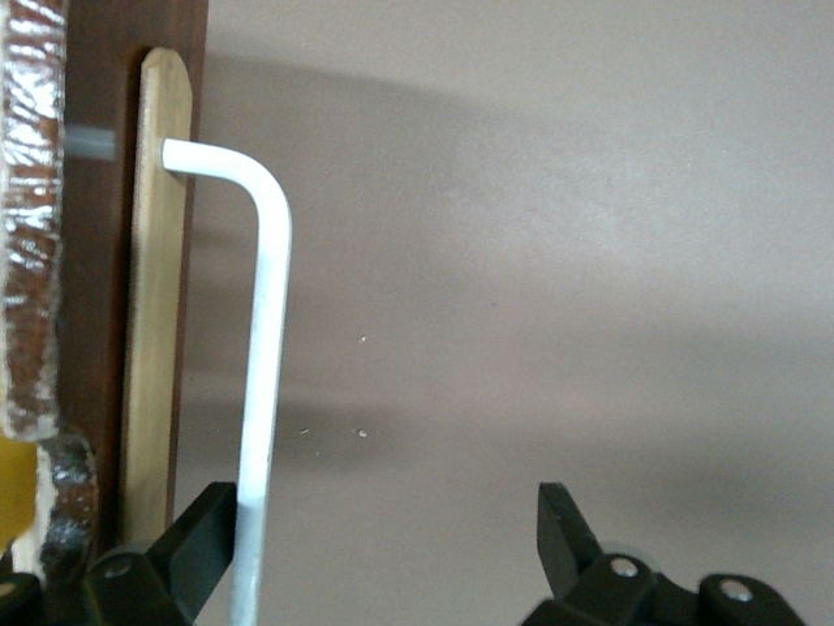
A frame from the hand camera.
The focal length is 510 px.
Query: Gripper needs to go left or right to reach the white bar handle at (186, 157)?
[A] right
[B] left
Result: [B]
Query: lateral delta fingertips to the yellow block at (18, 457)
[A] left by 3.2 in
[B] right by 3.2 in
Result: [A]
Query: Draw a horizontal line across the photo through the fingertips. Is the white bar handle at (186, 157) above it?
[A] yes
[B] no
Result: [A]
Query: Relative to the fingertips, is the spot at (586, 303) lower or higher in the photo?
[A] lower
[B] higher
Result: [B]
